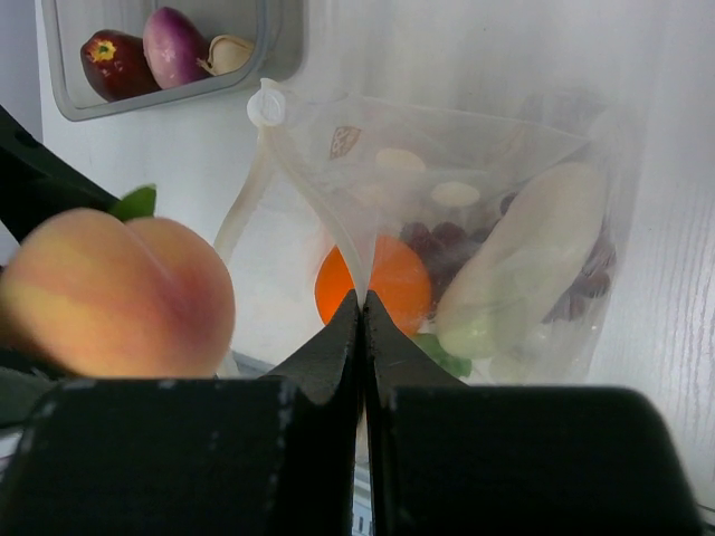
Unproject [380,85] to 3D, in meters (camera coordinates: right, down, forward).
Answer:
(0.041, -0.162, 0.381)

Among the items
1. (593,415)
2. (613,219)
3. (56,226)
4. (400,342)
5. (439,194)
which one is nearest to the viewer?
(593,415)

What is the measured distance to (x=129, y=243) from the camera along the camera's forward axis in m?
0.14

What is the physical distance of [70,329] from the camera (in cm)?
12.4

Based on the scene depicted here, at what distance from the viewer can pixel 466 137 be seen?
34.2 cm

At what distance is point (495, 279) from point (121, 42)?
38.0cm

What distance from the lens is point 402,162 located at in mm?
365

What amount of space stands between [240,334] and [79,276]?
35.2 cm

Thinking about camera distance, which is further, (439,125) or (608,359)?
(439,125)

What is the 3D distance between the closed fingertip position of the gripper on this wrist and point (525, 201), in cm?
22.2

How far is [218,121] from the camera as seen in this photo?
0.48m

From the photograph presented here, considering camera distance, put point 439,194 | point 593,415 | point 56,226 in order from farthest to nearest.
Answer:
point 439,194, point 56,226, point 593,415

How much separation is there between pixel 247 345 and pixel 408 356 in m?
0.40

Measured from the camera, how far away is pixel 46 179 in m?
0.18

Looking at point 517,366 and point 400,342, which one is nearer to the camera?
point 400,342

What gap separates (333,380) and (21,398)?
0.371 feet

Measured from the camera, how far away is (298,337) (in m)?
0.44

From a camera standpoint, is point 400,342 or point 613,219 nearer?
point 400,342

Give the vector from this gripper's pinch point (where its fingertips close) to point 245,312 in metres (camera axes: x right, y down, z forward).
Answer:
(-0.100, 0.040, 0.309)

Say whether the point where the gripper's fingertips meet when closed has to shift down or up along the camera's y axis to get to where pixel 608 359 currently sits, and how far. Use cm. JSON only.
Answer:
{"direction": "down", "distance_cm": 5.8}

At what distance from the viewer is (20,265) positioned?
5.02 inches

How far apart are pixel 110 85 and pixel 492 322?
0.39 meters

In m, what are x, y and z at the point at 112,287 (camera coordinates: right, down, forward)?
(-0.069, 0.009, 0.129)

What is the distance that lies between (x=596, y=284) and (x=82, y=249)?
1.030ft

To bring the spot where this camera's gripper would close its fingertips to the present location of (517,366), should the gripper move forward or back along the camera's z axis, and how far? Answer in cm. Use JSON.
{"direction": "forward", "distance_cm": 15.6}

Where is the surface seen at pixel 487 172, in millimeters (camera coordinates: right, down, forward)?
(123, -72, 332)

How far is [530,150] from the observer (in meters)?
0.32
